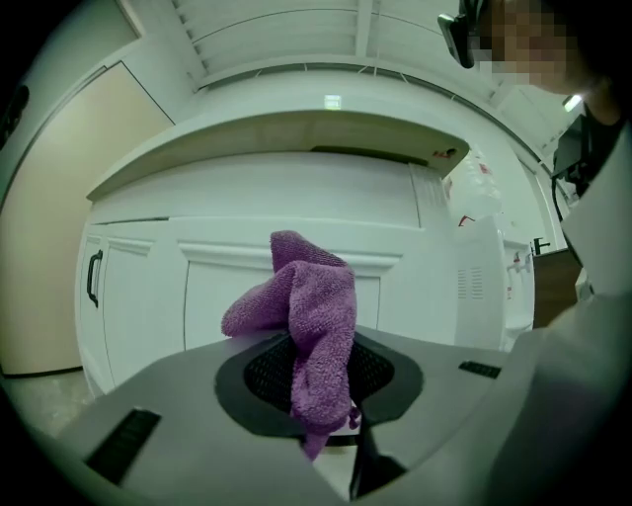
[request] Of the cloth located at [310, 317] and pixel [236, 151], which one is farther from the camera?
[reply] Pixel [236, 151] is more distant.
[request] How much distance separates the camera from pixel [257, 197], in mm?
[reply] That's 148mm.
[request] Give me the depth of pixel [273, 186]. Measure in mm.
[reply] That's 150mm.
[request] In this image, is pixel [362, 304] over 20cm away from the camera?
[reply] Nope.
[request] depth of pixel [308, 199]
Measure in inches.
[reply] Around 5.7in.
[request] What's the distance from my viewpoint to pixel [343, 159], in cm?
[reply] The camera is 15.7cm from pixel [343, 159].
